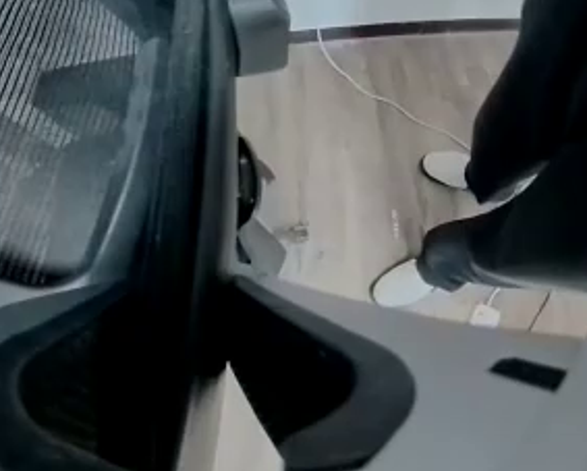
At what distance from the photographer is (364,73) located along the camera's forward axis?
1116 millimetres

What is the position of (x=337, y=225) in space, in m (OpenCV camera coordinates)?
(0.138, -0.031, 1.051)

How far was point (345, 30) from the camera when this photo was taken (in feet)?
3.584

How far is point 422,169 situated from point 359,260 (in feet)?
1.212

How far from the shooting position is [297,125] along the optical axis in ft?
3.555

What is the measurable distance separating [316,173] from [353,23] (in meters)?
0.628

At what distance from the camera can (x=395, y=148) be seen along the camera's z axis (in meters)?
1.085

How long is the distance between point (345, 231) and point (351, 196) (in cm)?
11.6

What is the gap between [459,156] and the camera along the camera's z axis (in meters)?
1.051

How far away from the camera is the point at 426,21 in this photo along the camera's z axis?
1.110 m

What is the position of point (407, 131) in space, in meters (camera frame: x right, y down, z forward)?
(0.413, -0.339, 1.093)

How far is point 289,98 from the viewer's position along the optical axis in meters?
1.096

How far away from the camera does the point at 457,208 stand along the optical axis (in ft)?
3.537

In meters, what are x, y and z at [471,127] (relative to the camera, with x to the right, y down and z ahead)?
(0.665, -0.345, 1.103)

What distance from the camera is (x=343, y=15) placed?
3.428ft

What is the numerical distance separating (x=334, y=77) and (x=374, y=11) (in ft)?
1.035

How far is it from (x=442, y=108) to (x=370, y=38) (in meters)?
0.396

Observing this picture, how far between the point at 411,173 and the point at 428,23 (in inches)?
25.18
